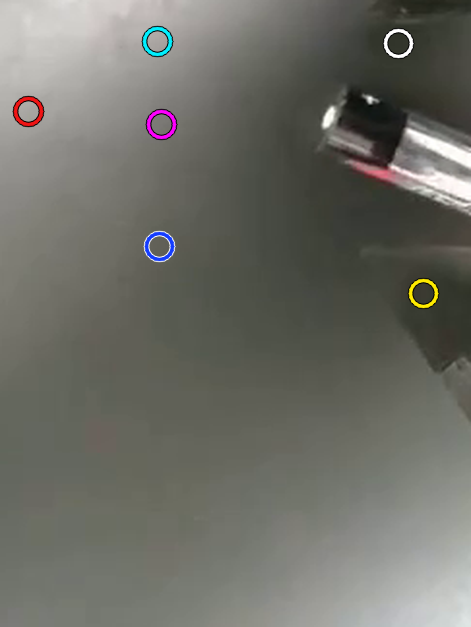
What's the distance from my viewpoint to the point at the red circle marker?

13 cm.

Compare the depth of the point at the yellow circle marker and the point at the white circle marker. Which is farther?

The point at the white circle marker.

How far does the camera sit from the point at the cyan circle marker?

12 cm.

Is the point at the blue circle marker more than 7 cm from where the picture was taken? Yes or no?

Yes.

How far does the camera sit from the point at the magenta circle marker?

13 cm.

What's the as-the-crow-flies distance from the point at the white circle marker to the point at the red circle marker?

8 cm.

